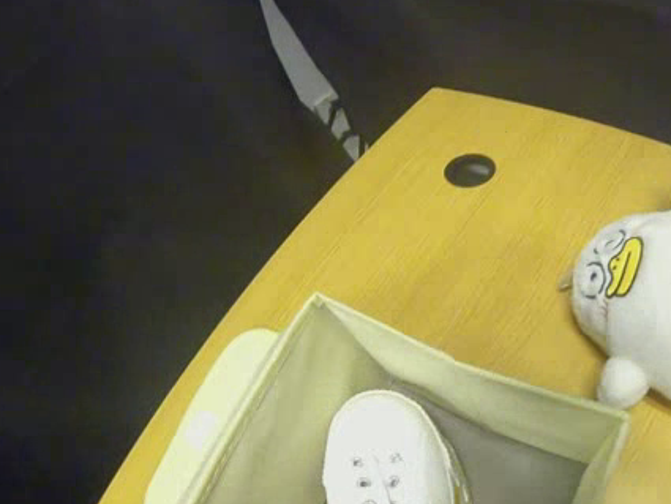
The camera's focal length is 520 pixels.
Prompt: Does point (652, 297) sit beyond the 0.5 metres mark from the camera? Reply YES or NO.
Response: NO

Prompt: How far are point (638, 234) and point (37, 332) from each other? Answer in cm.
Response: 85.4 centimetres

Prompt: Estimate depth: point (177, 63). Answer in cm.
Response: 78.7 centimetres

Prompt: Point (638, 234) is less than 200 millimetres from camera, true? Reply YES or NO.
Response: NO

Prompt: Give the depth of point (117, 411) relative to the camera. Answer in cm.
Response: 92.0 centimetres

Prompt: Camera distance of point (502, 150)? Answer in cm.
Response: 59.7 centimetres

